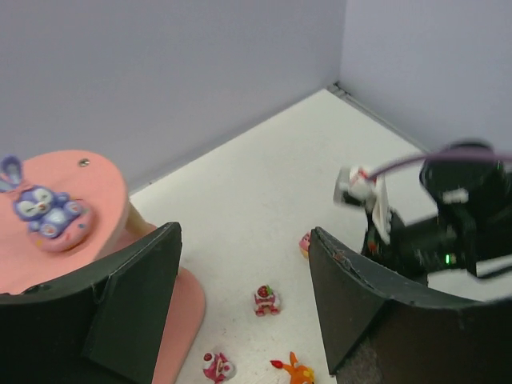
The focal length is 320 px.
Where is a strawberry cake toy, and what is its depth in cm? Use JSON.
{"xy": [267, 303], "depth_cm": 56.2}
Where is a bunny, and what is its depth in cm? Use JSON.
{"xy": [49, 211], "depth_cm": 29.8}
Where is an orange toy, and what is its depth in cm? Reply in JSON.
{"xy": [301, 372], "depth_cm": 48.8}
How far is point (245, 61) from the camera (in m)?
0.765
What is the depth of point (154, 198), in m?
0.800
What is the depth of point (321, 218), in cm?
70.4
